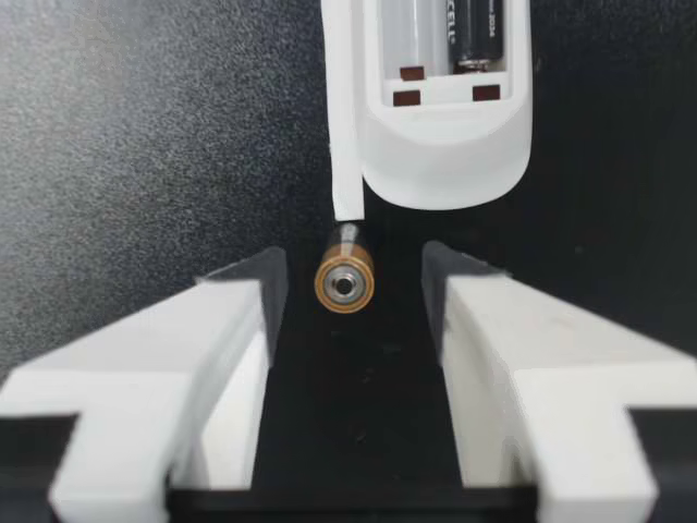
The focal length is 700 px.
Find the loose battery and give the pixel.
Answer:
(345, 281)

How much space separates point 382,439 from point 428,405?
1.8 cm

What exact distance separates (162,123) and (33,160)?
0.040m

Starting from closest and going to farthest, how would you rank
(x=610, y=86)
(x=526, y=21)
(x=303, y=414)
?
1. (x=526, y=21)
2. (x=610, y=86)
3. (x=303, y=414)

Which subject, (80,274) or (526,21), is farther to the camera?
(80,274)

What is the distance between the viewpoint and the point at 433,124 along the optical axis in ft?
0.572

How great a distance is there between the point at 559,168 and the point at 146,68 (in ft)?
0.396

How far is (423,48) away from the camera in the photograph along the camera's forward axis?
0.177m

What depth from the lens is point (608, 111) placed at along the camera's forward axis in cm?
19.5

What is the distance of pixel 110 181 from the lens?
0.203m

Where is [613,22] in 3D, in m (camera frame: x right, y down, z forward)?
(0.074, -0.068, 0.190)

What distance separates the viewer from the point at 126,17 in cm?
19.3

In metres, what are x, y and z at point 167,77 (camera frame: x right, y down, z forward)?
(-0.050, -0.055, 0.196)

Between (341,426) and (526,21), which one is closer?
(526,21)

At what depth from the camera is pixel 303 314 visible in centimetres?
20.9

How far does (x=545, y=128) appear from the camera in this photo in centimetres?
19.6

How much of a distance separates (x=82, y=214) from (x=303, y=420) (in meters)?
0.091

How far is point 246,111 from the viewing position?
0.197m
